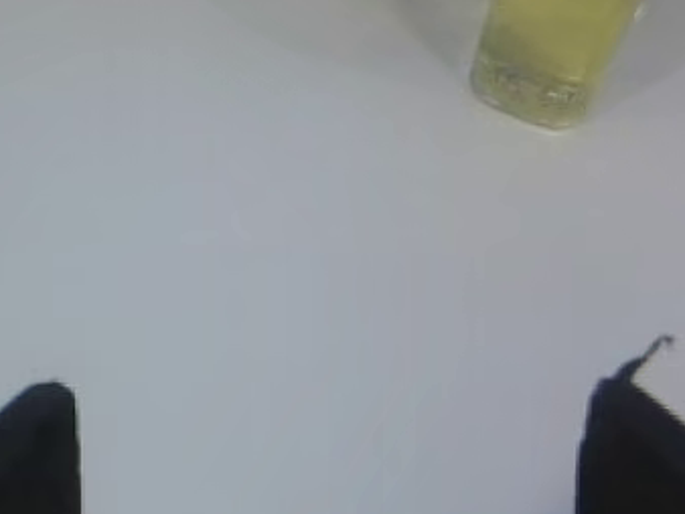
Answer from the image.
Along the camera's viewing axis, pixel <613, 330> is 41.8 cm out.
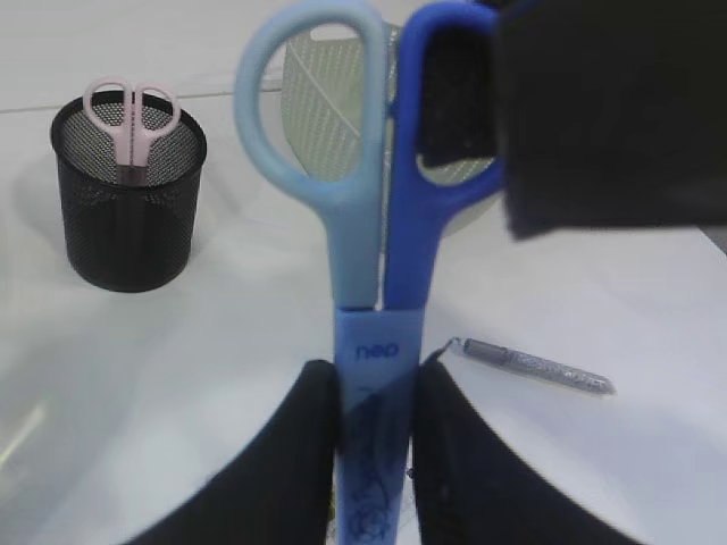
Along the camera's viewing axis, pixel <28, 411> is 30.7 cm out.
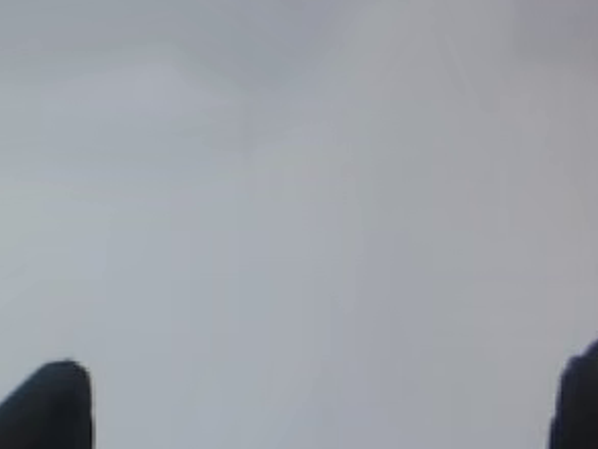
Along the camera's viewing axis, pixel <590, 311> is 25.7 cm out.
